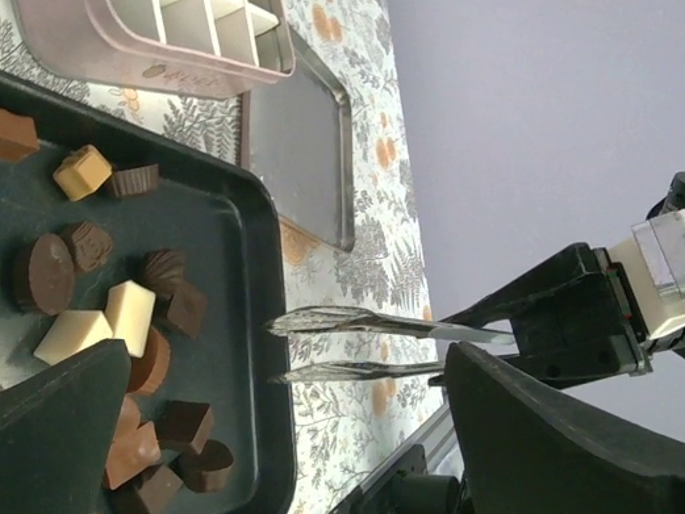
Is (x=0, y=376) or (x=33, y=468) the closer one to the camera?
(x=33, y=468)

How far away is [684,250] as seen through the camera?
29.9 centimetres

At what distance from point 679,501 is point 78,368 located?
101 mm

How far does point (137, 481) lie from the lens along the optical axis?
0.269m

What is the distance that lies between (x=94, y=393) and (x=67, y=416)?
0.59 inches

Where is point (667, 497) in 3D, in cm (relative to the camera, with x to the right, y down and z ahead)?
(3.5, 2.6, 6.3)

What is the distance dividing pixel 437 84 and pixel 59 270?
73.1 cm

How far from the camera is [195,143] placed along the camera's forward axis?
381mm

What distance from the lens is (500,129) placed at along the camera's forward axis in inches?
33.11

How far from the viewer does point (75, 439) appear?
10.6 cm

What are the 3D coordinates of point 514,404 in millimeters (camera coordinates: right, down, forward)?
(31, 27, 104)

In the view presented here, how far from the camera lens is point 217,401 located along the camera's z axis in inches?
14.22

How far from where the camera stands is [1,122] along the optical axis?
228 mm

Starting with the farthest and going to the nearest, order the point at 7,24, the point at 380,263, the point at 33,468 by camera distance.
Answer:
the point at 380,263
the point at 7,24
the point at 33,468

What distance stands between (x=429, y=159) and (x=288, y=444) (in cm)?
58.9

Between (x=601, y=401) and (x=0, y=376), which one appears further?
(x=601, y=401)

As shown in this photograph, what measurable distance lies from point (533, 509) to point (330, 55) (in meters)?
0.586

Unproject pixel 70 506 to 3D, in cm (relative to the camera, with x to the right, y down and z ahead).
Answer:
(-5.3, 4.9, 10.4)

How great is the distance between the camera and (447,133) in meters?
0.870

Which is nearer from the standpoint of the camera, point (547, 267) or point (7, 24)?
point (7, 24)

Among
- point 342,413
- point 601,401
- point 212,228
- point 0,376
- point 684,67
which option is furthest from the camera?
point 601,401

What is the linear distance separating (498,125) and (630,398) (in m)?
0.420

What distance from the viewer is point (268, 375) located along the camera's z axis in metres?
0.400
